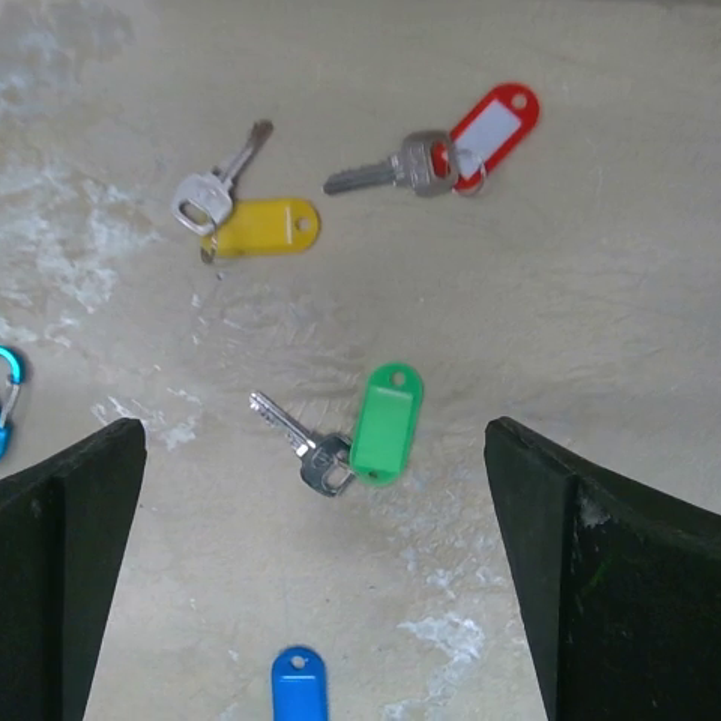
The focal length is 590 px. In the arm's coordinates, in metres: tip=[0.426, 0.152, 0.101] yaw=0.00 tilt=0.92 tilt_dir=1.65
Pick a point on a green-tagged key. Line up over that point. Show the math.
Green-tagged key: pixel (362, 430)
Spot straight below the gripper: (337, 413)
Offset right in the image ≈ 0.010 m
Offset up in the image ≈ -0.006 m
Image right, in the arm's axes = (cos(yaw), sin(yaw)) = (cos(0.00), sin(0.00)) = (1.000, 0.000)
Image up, in the arm's axes = (-sin(yaw), cos(yaw)) = (0.000, 1.000)
Move = offset right × image right + offset up × image up = 0.010 × (1.000, 0.000) + (-0.006) × (0.000, 1.000) = (0.010, -0.006) m
Goal = tip + move = (0.426, 0.152) + (0.010, -0.006) = (0.436, 0.146) m
Distance to move = √(0.010² + (-0.006)²) = 0.012 m
Lined up to begin with (within 0.02 m)? 0.012 < 0.02, so yes
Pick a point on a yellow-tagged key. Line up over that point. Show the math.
Yellow-tagged key: pixel (250, 218)
Spot straight below the gripper: (337, 413)
Offset right in the image ≈ -0.034 m
Offset up in the image ≈ 0.078 m
Image right, in the arm's axes = (cos(yaw), sin(yaw)) = (cos(0.00), sin(0.00)) = (1.000, 0.000)
Image up, in the arm's axes = (-sin(yaw), cos(yaw)) = (0.000, 1.000)
Move = offset right × image right + offset up × image up = -0.034 × (1.000, 0.000) + 0.078 × (0.000, 1.000) = (-0.034, 0.078) m
Goal = tip + move = (0.426, 0.152) + (-0.034, 0.078) = (0.392, 0.230) m
Distance to move = √((-0.034)² + 0.078²) = 0.085 m
Lined up to begin with (within 0.02 m)? 0.085 ≥ 0.02, so no
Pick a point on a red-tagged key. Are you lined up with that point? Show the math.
Red-tagged key: pixel (451, 150)
Spot straight below the gripper: (337, 413)
Offset right in the image ≈ 0.045 m
Offset up in the image ≈ 0.102 m
Image right, in the arm's axes = (cos(yaw), sin(yaw)) = (cos(0.00), sin(0.00)) = (1.000, 0.000)
Image up, in the arm's axes = (-sin(yaw), cos(yaw)) = (0.000, 1.000)
Move = offset right × image right + offset up × image up = 0.045 × (1.000, 0.000) + 0.102 × (0.000, 1.000) = (0.045, 0.102) m
Goal = tip + move = (0.426, 0.152) + (0.045, 0.102) = (0.471, 0.254) m
Distance to move = √(0.045² + 0.102²) = 0.111 m
Lined up (within 0.02 m)? 0.111 ≥ 0.02, so no
